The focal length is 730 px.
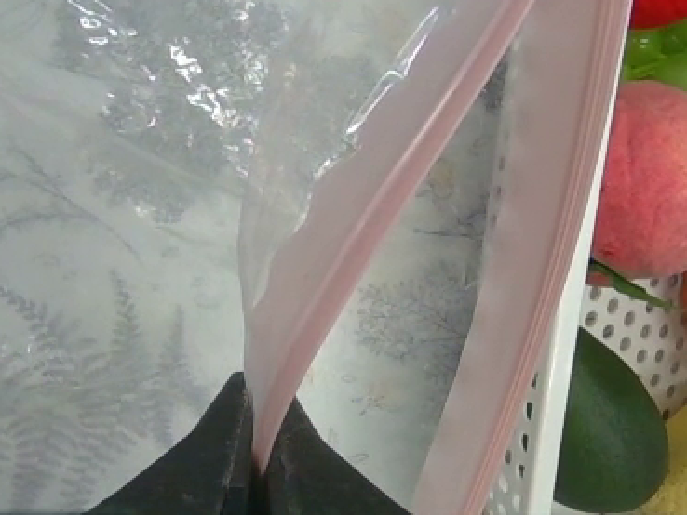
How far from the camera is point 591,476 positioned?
0.931 ft

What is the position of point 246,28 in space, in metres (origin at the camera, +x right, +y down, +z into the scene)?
(-0.035, -0.081, 0.261)

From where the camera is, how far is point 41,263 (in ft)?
0.813

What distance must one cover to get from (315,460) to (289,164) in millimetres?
190

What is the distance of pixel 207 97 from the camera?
260mm

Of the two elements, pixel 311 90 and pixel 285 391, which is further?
pixel 311 90

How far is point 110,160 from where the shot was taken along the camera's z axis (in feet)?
0.823

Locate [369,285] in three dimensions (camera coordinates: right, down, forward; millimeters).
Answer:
(10, 11, 296)

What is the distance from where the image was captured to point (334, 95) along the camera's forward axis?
0.909 feet

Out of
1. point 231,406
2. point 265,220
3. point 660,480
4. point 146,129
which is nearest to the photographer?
point 231,406

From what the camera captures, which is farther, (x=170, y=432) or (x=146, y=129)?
(x=170, y=432)

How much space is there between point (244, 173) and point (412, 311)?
91 millimetres

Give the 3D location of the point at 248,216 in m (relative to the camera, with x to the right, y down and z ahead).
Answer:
(-0.036, -0.015, 0.272)

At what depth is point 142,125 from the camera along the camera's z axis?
25.3cm

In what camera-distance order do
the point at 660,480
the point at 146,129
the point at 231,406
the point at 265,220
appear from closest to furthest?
the point at 231,406 < the point at 146,129 < the point at 265,220 < the point at 660,480

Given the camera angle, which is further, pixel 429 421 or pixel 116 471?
pixel 429 421

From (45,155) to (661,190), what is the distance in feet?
0.666

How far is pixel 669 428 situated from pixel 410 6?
0.699 feet

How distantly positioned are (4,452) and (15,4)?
0.157m

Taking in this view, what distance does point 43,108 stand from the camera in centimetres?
24.0

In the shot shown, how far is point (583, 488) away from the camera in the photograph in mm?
287

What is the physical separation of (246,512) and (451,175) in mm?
237

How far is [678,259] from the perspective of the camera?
0.261 meters
